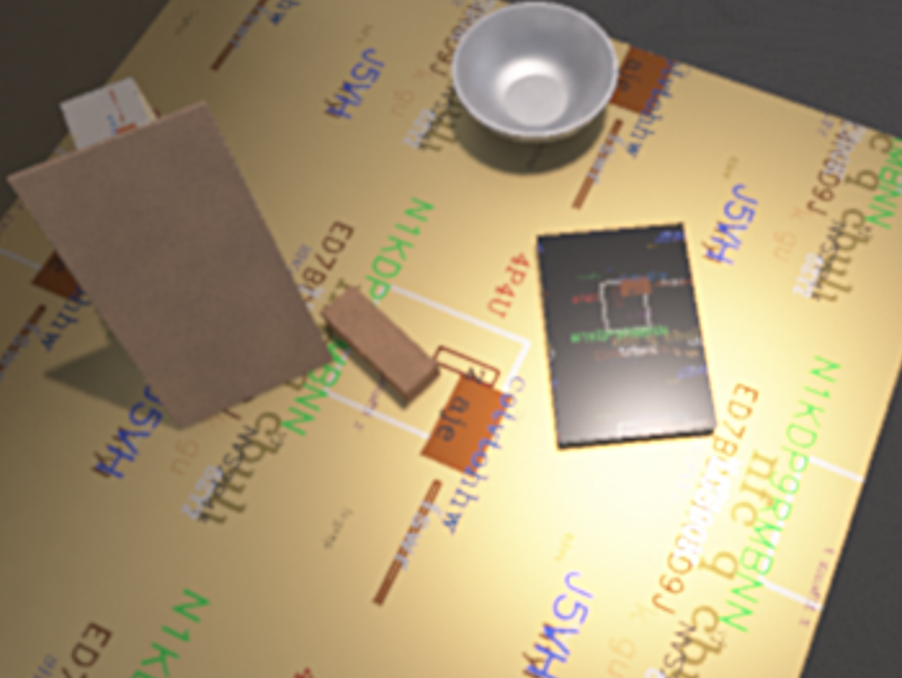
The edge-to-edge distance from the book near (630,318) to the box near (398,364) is 92 mm.
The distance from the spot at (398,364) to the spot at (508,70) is 330 mm.
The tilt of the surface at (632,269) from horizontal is 0°.
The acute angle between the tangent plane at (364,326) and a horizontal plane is 1°.
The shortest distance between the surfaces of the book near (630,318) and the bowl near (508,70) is 86 mm.
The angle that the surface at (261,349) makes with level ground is 62°.
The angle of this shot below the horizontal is 66°.
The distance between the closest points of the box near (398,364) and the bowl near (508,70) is 187 mm.
